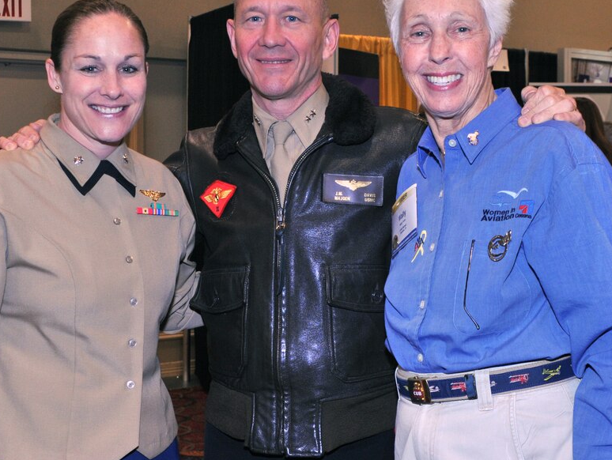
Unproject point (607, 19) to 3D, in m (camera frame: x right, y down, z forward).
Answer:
(3.60, -2.51, 9.21)

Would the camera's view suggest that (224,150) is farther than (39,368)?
Yes

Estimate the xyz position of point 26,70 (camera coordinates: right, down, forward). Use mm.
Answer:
(-2270, -1295, 6445)

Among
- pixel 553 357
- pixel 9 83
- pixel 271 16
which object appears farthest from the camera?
pixel 9 83

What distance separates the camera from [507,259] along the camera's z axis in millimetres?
1316

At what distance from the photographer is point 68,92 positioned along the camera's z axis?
1.67 m

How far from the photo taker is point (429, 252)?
1.46m

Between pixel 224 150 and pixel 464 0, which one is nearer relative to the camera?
pixel 464 0

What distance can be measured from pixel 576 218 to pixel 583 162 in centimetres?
10

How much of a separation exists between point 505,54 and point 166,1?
137 inches

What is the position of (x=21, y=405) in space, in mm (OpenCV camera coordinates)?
(-543, 335, 1506)

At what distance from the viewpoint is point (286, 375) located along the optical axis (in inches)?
69.2

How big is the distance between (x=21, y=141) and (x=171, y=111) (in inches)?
209

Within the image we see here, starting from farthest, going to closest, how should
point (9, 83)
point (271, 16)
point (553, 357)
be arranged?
1. point (9, 83)
2. point (271, 16)
3. point (553, 357)

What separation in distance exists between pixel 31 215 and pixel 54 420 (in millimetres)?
400

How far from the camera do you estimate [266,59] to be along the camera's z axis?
1.87 m

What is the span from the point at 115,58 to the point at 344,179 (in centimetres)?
57

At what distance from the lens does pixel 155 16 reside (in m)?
6.68

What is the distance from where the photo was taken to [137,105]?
5.69ft

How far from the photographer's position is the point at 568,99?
4.96 ft

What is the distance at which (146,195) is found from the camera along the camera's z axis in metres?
1.77

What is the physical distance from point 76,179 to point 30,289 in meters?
0.26

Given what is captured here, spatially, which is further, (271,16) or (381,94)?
(381,94)
